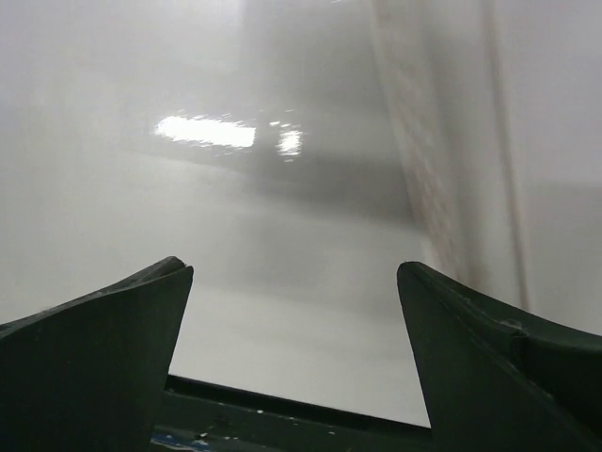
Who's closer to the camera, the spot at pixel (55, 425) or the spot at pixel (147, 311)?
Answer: The spot at pixel (55, 425) is nearer the lens.
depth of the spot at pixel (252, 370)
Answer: It's about 0.258 metres away.
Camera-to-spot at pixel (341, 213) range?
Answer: About 0.194 metres.
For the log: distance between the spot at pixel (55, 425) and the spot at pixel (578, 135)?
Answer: It comes to 0.210 metres.
